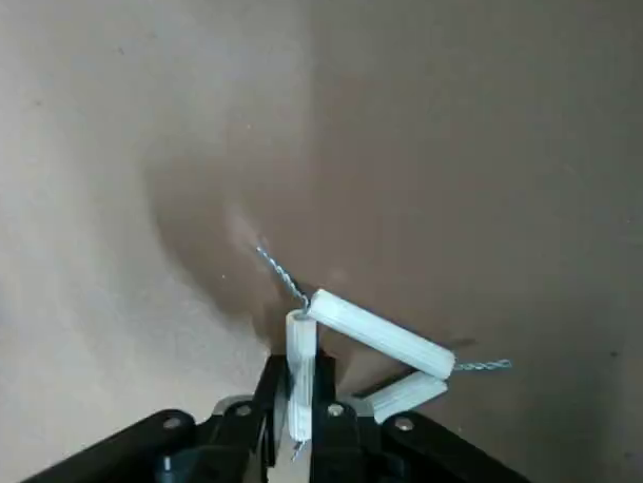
Query: what is distance between the spot at pixel x=179, y=19 and the spot at pixel x=442, y=230
Give it in cm.
Result: Roughly 10.2 centimetres
Query: what is distance between the spot at pixel x=271, y=147 and the spot at pixel x=356, y=440
Give it in cm.
Result: Roughly 8.6 centimetres
Query: what is distance between the spot at pixel x=212, y=25 and the spot at pixel x=572, y=395
Give it in cm.
Result: Roughly 18.7 centimetres
Query: The spot at pixel x=212, y=25: less than 5 centimetres from camera?
Result: No
Query: What depth would a depth sensor at the camera report for the spot at pixel x=356, y=440? Give it in cm.
Result: Roughly 9.3 centimetres
